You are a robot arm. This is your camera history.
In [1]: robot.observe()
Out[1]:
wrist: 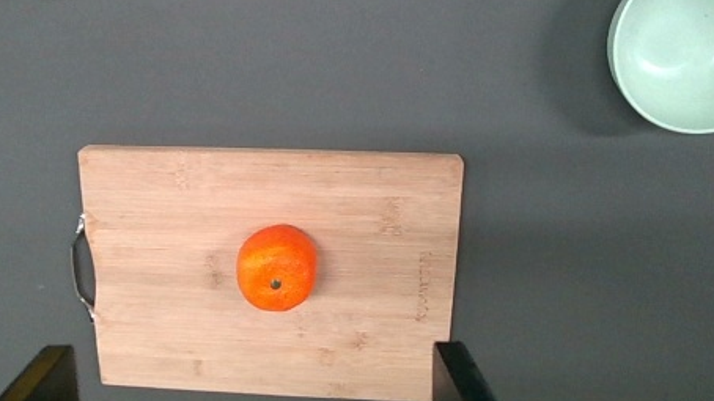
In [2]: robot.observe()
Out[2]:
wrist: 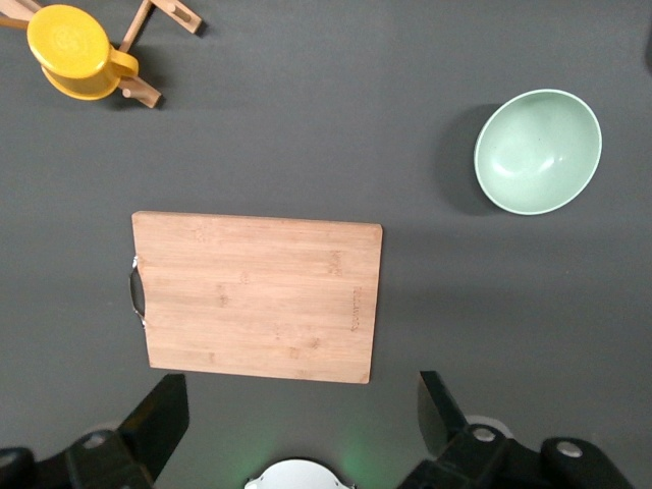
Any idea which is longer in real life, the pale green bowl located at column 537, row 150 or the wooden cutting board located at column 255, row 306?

The wooden cutting board.

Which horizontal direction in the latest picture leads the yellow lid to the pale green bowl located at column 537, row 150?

Right.

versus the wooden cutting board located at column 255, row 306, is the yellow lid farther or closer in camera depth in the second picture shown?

Closer.

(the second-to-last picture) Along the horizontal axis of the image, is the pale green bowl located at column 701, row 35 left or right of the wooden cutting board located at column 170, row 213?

Right.

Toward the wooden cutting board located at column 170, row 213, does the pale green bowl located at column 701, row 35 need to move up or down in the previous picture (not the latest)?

Down.

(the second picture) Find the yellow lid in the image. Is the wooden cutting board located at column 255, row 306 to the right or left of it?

Right.

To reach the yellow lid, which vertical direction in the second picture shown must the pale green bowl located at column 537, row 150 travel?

Up.

